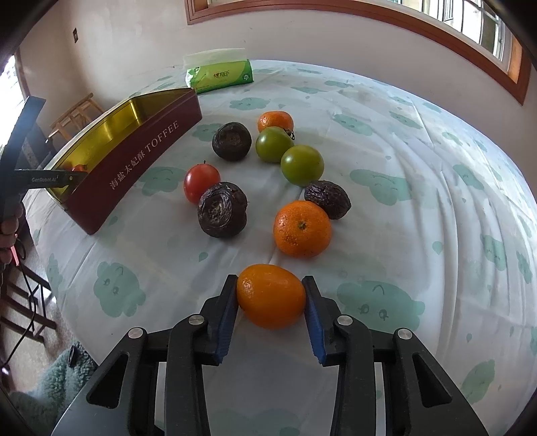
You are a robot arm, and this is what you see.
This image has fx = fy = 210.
Teleop here, how wide is the small orange at <302, 227> so I can set the jaws? 3.7 cm
Depth of the wrinkled dark fruit at <222, 205> from the viewer? 13.8 cm
Tell me how far into the scene the green tomato at <302, 164> sits, measured from the camera. 15.6 cm
Need depth of the small orange at <302, 227> from the camera. 12.2 cm
